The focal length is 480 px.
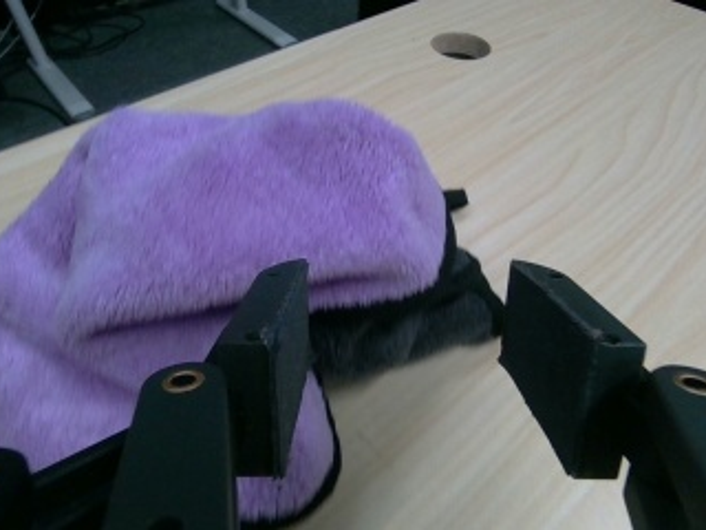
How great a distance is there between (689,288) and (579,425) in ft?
0.687

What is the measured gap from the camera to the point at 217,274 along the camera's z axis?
0.437 ft

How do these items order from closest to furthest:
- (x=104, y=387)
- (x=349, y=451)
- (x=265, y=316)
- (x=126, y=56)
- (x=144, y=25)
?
(x=265, y=316) < (x=104, y=387) < (x=349, y=451) < (x=126, y=56) < (x=144, y=25)

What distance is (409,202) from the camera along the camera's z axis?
0.147 metres

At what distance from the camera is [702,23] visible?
43.8 centimetres

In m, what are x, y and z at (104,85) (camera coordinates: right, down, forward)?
(-0.842, -0.611, 1.641)

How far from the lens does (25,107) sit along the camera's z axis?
156.5 centimetres

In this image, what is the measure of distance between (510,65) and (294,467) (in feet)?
1.159

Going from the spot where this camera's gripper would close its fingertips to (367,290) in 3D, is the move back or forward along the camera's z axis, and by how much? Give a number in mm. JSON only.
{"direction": "forward", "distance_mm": 29}

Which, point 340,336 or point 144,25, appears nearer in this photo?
point 340,336

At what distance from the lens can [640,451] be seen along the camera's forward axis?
0.068 m

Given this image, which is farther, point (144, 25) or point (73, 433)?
point (144, 25)

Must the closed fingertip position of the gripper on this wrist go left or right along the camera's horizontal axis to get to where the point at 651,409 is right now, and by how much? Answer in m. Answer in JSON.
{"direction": "right", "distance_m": 0.029}

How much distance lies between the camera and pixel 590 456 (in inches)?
2.96

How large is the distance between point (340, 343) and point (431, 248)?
0.051 metres

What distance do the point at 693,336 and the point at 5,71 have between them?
213.4 cm

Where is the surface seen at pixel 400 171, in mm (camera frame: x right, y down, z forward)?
(15, -29, 148)

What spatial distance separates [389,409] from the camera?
7.56 inches

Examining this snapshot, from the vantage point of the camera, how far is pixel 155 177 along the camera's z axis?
0.152 m

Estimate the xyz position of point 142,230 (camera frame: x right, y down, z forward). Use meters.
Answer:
(-0.060, -0.010, 0.139)

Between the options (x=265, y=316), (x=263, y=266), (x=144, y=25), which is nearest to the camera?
(x=265, y=316)

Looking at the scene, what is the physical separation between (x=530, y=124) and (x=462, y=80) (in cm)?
6.8

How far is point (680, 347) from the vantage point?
0.696ft

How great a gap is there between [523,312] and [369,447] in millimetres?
109

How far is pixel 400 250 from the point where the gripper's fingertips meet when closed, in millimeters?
28

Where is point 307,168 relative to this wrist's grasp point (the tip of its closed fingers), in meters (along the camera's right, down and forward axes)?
(-0.027, -0.037, 0.035)

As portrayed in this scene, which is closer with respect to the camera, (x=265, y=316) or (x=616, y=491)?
(x=265, y=316)
